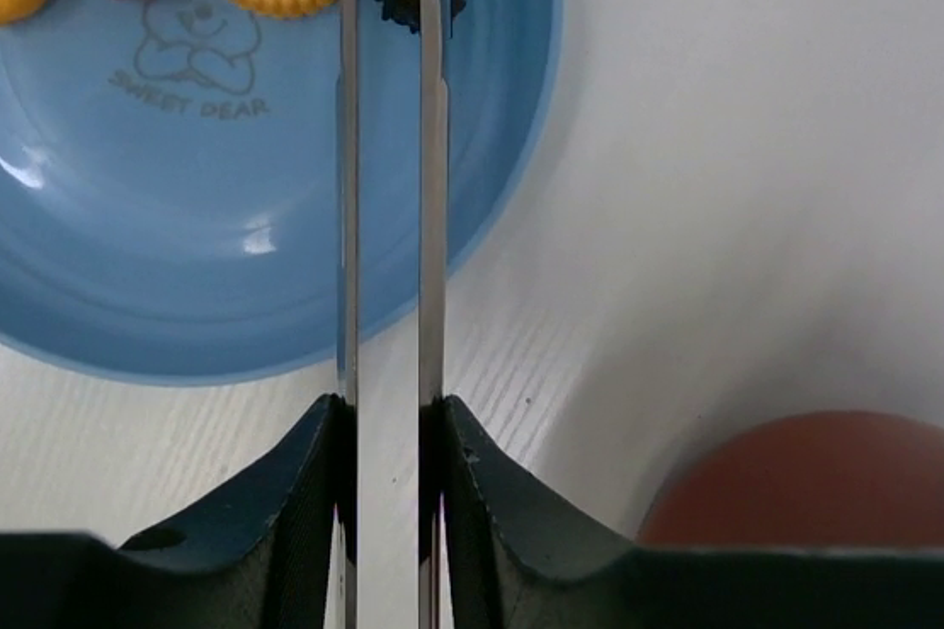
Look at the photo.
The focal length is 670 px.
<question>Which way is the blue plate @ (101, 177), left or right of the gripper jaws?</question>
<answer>left</answer>
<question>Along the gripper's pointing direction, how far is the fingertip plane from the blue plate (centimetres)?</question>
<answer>7.2 cm</answer>
